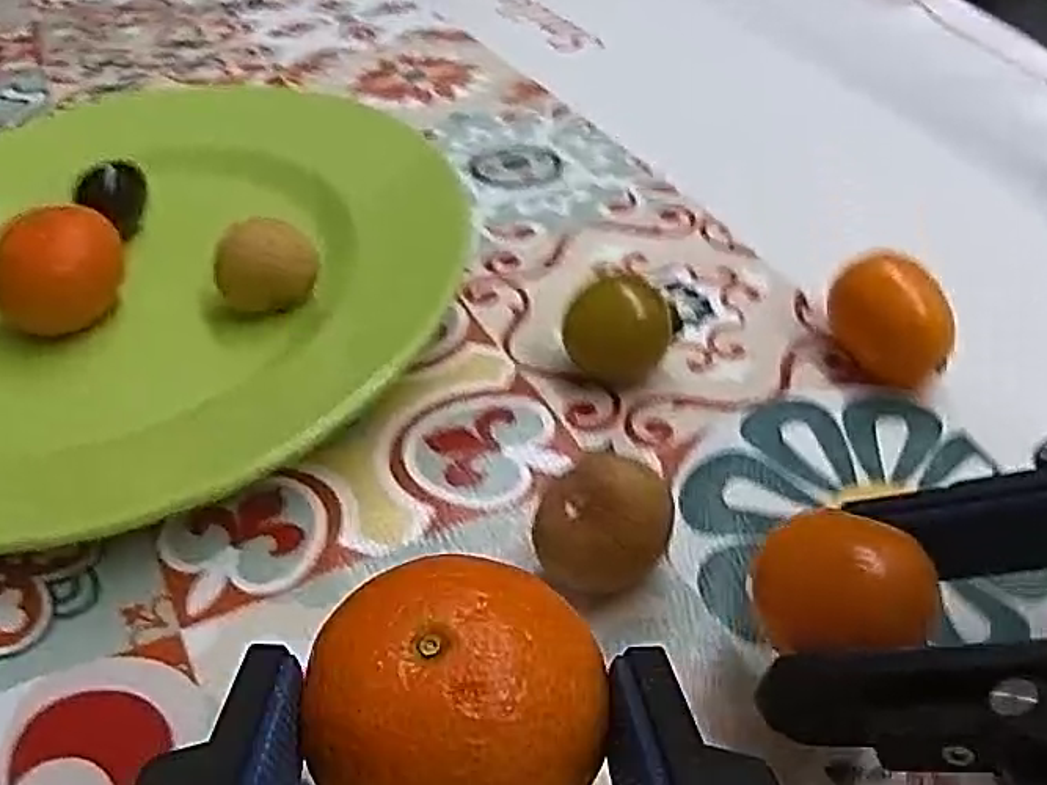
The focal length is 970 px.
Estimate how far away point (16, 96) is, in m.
0.413
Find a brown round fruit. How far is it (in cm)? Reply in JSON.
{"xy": [608, 511], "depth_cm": 18.3}
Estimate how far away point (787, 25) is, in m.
0.440
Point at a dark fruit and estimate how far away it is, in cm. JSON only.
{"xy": [112, 184], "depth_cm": 28.2}
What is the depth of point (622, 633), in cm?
18.9
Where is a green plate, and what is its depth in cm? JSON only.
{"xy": [137, 418], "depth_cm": 23.5}
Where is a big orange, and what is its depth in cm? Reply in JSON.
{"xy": [451, 716], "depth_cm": 10.8}
